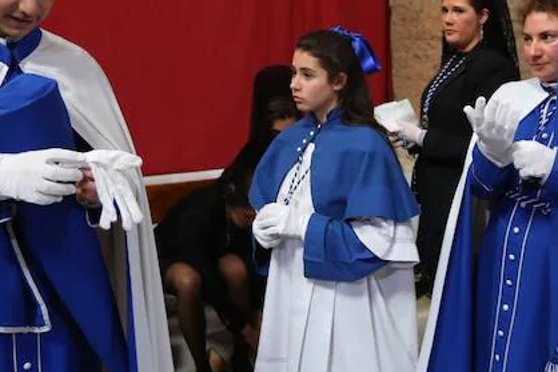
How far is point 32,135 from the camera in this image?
155 centimetres

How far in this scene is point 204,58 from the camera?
182 inches

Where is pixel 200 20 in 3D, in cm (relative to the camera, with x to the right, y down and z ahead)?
(-54, -115, 457)

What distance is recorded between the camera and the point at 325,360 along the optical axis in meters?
2.14

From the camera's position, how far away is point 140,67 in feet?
14.6

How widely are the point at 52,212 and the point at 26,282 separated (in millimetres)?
169

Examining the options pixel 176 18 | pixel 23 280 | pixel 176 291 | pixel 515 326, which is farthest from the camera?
pixel 176 18

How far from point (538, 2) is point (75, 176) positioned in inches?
58.4

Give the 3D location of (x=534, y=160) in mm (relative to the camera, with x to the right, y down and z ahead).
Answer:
(712, -71, 1817)

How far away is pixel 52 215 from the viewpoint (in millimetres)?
1634

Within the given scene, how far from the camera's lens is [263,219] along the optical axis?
2185 mm

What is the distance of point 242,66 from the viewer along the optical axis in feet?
15.5

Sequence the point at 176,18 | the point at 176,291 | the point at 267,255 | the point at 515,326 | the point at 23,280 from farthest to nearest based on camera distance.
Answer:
the point at 176,18 > the point at 176,291 > the point at 267,255 > the point at 515,326 > the point at 23,280

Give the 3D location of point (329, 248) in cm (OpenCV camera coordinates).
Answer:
(15, 19, 205)

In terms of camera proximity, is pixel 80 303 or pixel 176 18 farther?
pixel 176 18

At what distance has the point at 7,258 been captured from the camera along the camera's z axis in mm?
1617

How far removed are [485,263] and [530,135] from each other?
1.45 ft

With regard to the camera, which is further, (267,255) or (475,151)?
(267,255)

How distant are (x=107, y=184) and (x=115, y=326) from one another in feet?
1.53

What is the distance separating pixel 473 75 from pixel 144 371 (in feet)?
5.77

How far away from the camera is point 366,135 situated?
2.13 metres

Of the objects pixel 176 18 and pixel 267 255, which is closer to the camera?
pixel 267 255

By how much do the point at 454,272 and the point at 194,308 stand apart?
5.64 feet
